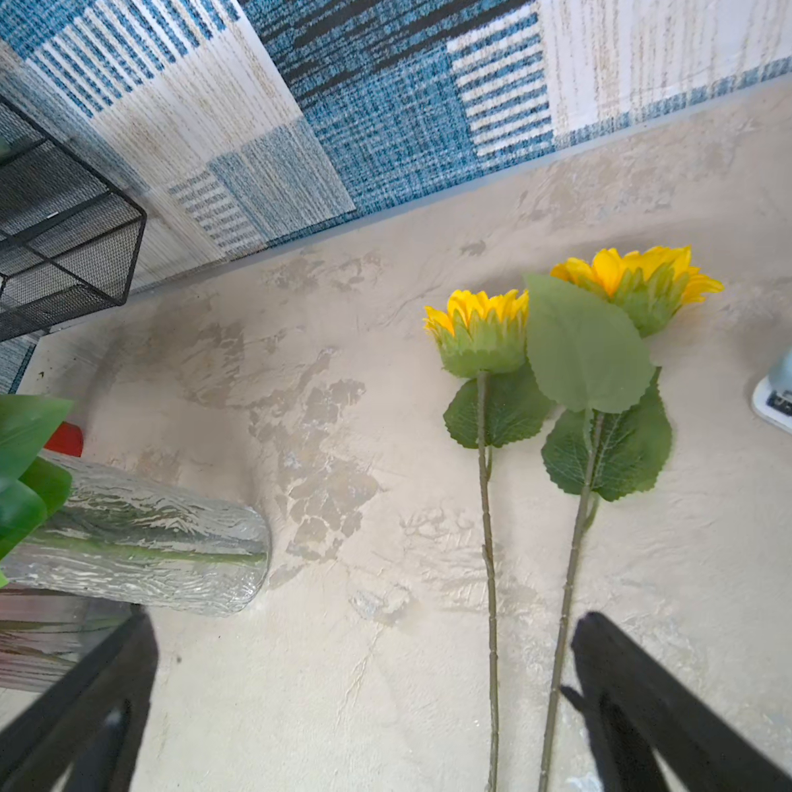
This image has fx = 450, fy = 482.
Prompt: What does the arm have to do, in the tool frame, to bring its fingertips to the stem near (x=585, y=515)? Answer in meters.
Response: 0.132 meters right, then 0.095 meters down, then 0.149 meters forward.

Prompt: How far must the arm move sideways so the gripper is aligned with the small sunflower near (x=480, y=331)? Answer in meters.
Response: 0.074 meters right.

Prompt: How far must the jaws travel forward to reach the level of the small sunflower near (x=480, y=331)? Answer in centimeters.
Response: About 21.8 centimeters.

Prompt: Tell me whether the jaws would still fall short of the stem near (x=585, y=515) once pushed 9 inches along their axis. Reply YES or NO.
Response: NO.

